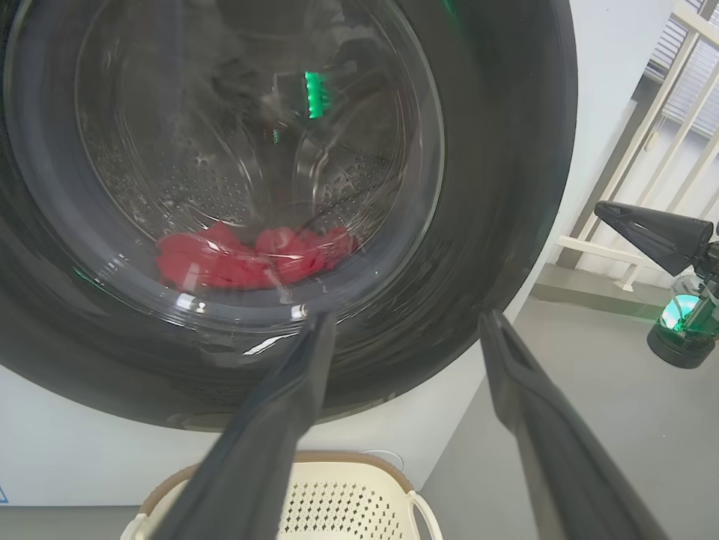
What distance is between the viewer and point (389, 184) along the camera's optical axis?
1.109 ft

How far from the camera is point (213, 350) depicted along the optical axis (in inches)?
13.36

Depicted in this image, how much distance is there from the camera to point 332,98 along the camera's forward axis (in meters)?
0.308

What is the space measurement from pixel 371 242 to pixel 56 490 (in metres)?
0.441

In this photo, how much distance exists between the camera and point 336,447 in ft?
1.500

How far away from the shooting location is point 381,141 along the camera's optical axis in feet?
1.045

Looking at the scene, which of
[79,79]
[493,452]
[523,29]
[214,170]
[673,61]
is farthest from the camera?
[673,61]

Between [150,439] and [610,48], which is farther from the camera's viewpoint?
[150,439]

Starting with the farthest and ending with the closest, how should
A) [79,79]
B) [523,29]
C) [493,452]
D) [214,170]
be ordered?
[493,452], [214,170], [79,79], [523,29]

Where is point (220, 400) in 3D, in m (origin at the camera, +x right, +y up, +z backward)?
(-0.122, -0.116, -0.339)

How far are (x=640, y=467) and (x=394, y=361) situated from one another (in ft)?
2.448

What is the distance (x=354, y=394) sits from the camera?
1.152ft

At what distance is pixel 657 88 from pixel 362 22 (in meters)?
1.223

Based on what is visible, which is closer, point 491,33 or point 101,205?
point 491,33

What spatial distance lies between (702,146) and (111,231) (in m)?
1.582

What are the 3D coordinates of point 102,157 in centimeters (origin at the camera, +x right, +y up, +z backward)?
(-21.9, 9.6, -32.7)

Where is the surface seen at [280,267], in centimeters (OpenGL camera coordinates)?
(-8.3, 0.2, -40.0)

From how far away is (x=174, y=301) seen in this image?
1.146 ft

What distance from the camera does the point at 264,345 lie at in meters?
0.351

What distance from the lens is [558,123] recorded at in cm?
24.1

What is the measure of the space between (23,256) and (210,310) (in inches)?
5.45

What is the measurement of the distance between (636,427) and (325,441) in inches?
32.02

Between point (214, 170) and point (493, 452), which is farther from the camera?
point (493, 452)
